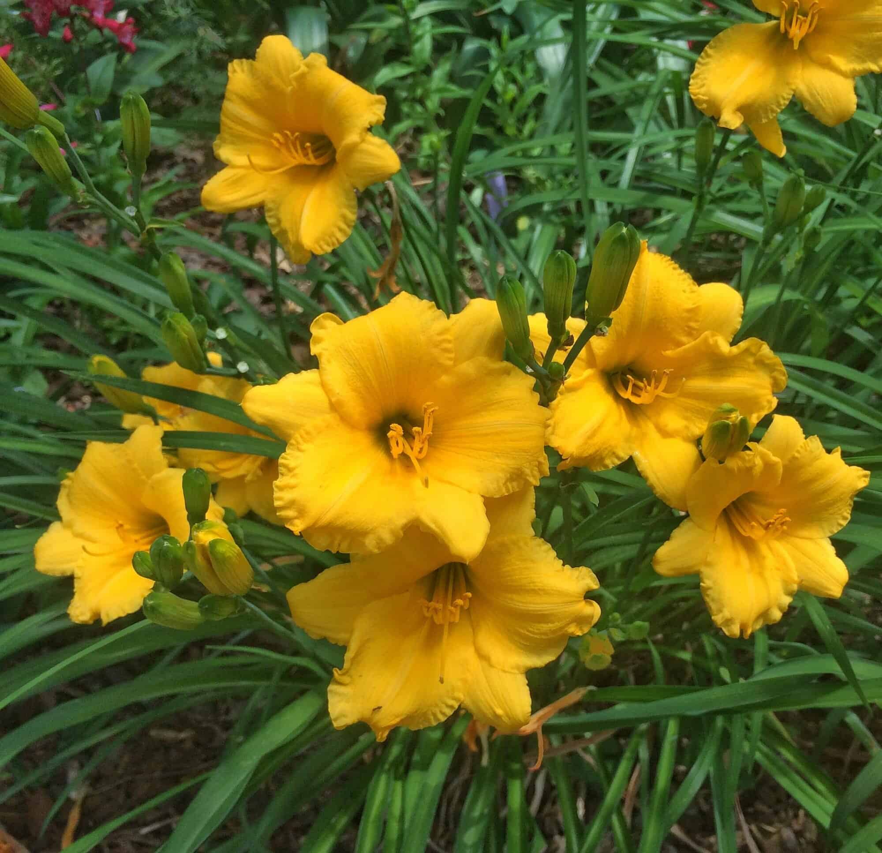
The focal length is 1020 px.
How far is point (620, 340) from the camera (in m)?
0.315
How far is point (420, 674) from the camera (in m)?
0.302
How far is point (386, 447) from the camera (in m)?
0.298
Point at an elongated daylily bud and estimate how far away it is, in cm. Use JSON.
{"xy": [610, 272], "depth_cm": 27.7}
